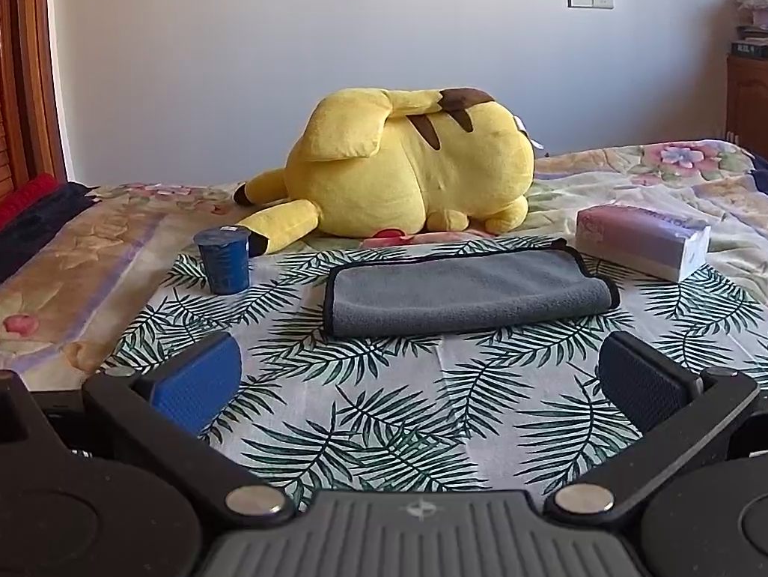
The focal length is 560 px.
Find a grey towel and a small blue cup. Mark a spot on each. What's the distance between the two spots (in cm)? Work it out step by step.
Grey towel: at (464, 294), depth ≈ 58.0 cm
Small blue cup: at (222, 262), depth ≈ 59.8 cm
Difference in the image plane ≈ 27.0 cm
Depth difference = 59.8 − 58.0 = 1.8 cm
Distance = √(difference in the image plane² + depth difference²) = √(27.0² + 1.8²) = 27.1 cm
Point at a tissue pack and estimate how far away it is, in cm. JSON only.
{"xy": [644, 241], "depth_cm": 62.0}
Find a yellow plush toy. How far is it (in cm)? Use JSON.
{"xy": [412, 172], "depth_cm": 83.1}
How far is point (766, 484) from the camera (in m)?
0.056
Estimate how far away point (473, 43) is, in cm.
180.2
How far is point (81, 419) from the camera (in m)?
0.082
